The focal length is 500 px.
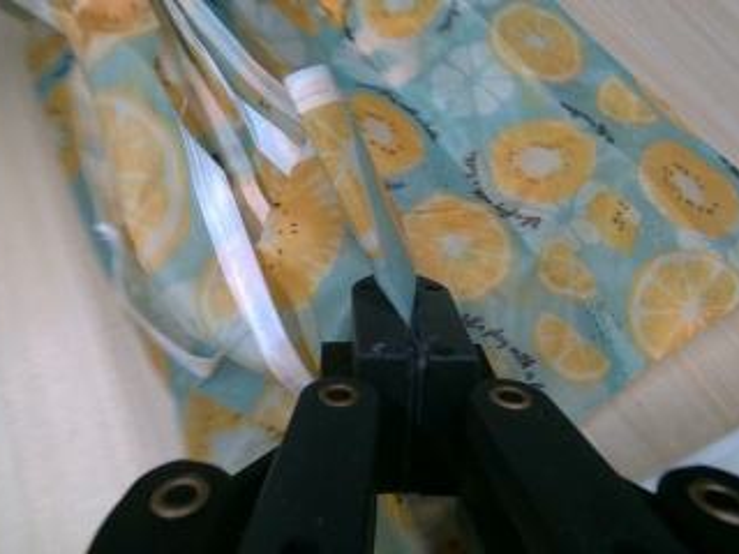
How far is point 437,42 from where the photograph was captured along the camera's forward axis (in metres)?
0.257

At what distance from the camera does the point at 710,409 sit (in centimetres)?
20.2

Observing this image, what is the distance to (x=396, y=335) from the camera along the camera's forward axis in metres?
0.085

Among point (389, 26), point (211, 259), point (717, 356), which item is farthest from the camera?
point (389, 26)

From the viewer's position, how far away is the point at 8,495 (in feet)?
0.574

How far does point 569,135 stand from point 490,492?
212 millimetres

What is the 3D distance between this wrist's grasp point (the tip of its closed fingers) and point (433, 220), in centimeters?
11.1

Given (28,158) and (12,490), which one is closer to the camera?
(12,490)

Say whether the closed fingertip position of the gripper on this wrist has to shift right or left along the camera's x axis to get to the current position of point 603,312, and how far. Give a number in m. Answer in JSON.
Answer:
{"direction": "right", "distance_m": 0.090}

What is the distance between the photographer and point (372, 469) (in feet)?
0.188

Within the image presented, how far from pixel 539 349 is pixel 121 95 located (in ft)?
0.566

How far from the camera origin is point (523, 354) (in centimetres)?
19.3

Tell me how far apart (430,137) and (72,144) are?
6.72 inches

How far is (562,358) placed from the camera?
0.195 metres

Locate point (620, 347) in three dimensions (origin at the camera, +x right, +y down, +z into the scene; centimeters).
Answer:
(9.8, 2.8, 20.1)

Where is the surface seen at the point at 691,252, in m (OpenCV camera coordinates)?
(0.135, -0.010, 0.217)

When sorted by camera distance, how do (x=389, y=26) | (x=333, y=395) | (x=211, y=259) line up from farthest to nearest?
(x=389, y=26)
(x=211, y=259)
(x=333, y=395)

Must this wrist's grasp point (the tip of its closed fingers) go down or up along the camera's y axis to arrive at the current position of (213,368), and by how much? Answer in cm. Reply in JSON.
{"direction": "down", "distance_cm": 2.7}

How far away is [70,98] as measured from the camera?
0.783ft

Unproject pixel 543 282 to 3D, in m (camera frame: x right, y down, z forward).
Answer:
(0.071, 0.002, 0.208)

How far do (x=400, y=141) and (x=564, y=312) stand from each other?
104mm

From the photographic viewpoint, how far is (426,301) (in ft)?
0.313

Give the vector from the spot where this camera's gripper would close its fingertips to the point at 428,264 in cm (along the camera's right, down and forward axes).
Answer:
(2.0, -1.2, 9.3)

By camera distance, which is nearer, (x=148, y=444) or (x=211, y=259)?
(x=211, y=259)

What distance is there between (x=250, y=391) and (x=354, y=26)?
0.646 ft

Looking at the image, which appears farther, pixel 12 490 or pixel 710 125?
pixel 710 125

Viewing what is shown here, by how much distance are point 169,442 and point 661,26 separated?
335mm
